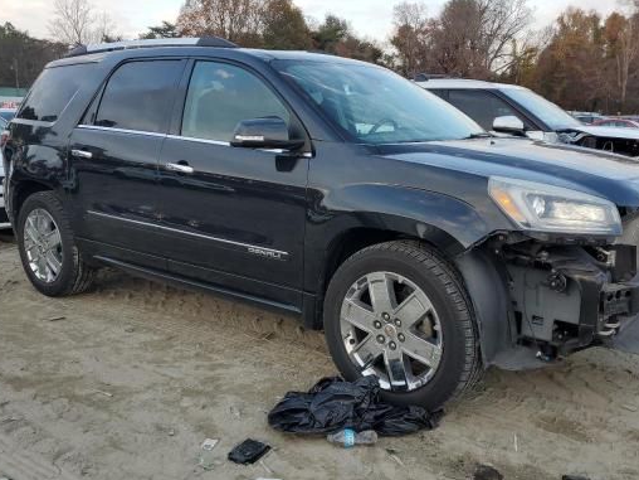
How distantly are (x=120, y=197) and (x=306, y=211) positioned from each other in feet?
5.38

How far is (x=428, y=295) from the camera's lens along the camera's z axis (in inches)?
128

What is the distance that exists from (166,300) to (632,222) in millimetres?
3530

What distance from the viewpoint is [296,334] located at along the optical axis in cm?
465

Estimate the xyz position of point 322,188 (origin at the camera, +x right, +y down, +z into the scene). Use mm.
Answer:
(16, -270, 3602)

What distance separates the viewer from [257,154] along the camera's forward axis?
389cm

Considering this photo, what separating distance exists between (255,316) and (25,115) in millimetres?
2580

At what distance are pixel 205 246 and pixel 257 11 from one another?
65.4 metres

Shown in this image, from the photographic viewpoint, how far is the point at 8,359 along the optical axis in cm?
423

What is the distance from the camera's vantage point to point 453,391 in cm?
325

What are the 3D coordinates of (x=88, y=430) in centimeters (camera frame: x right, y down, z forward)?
(-112, 92, 333)

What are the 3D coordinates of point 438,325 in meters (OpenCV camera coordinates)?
(0.56, 0.41, 3.25)

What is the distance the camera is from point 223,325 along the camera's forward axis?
16.0 ft

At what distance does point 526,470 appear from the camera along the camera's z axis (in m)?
3.00

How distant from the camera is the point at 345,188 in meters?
3.52

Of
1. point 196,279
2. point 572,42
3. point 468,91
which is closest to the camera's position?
point 196,279

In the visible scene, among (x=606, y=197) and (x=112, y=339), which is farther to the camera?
(x=112, y=339)

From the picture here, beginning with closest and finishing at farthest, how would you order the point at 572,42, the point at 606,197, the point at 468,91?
the point at 606,197, the point at 468,91, the point at 572,42

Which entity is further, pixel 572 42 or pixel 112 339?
pixel 572 42

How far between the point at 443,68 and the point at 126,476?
52983 millimetres

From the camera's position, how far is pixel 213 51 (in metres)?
4.33

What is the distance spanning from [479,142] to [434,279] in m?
1.18

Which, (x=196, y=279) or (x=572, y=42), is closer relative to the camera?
(x=196, y=279)
